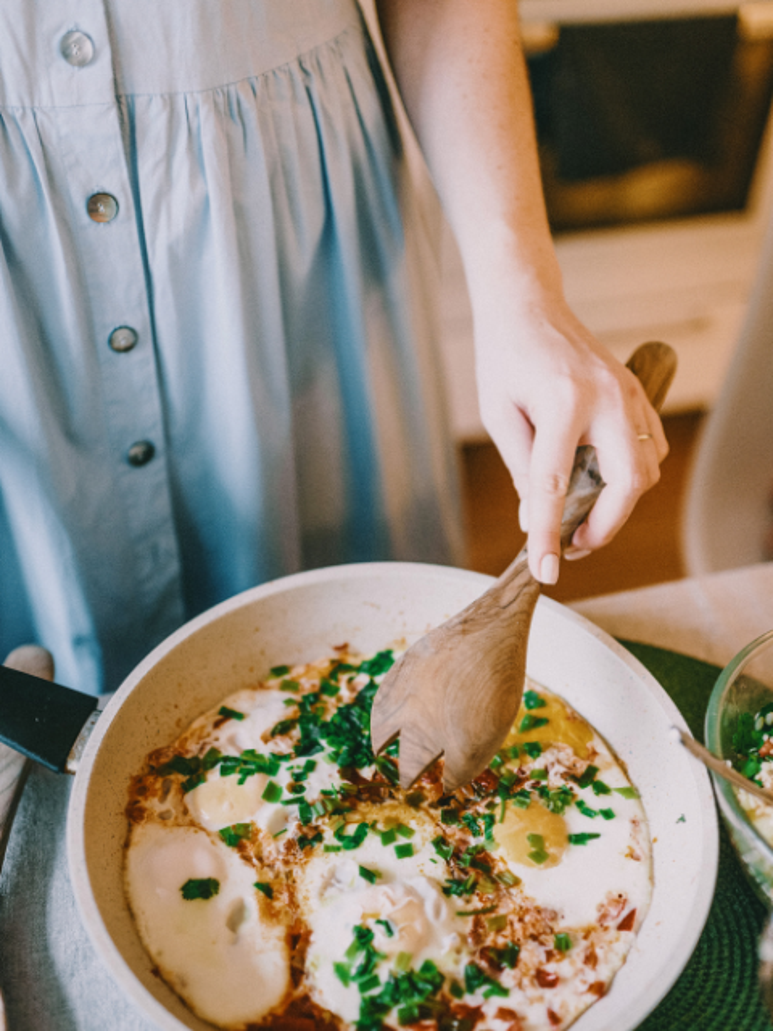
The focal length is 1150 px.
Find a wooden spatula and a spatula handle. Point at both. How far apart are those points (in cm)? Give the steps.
Wooden spatula: at (487, 643), depth ≈ 50.6 cm
Spatula handle: at (586, 461), depth ≈ 53.2 cm
Gap in the image plane ≈ 9.5 cm
Depth gap = 53.2 - 50.6 = 2.6 cm
Distance = √(gap in the image plane² + depth gap²) = √(9.5² + 2.6²) = 9.8 cm
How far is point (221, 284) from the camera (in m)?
0.591
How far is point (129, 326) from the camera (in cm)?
59.0
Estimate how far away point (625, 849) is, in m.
0.523
